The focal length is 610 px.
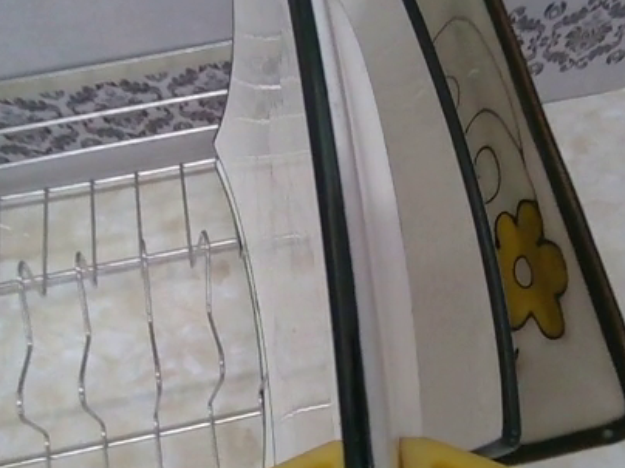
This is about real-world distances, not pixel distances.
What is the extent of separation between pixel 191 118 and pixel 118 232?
9.6 cm

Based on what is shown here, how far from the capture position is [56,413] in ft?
1.279

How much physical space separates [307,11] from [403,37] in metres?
0.147

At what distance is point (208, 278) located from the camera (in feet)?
1.349

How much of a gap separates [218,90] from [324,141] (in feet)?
1.076

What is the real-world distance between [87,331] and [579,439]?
0.323 meters

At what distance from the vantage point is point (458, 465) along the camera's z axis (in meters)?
0.078

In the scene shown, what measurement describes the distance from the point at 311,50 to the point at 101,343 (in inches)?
14.64

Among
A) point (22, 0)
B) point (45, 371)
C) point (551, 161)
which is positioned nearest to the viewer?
point (551, 161)

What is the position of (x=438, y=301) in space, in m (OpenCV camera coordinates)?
(0.039, 0.021, 0.184)

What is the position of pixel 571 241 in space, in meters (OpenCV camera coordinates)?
(0.079, 0.002, 0.178)

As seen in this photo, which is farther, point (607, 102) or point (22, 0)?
point (607, 102)

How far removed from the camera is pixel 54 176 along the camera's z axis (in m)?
0.430

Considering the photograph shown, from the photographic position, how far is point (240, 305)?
0.404m

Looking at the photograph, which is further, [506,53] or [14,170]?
[14,170]

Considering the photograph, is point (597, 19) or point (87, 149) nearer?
point (597, 19)

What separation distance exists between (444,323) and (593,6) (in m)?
0.274

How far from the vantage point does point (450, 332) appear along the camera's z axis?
17.7 cm

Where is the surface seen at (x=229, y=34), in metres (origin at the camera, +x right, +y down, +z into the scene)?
(-0.044, -0.108, 0.337)

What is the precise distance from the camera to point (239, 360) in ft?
1.283

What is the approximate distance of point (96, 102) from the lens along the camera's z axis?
37.4cm

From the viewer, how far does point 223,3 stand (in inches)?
12.55

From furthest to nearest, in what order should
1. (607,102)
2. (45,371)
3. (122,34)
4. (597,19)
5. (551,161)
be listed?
1. (607,102)
2. (45,371)
3. (597,19)
4. (122,34)
5. (551,161)
